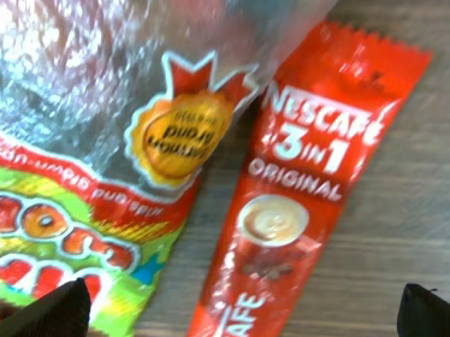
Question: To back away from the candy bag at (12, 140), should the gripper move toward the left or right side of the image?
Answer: Right

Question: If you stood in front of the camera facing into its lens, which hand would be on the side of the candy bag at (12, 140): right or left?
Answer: Right

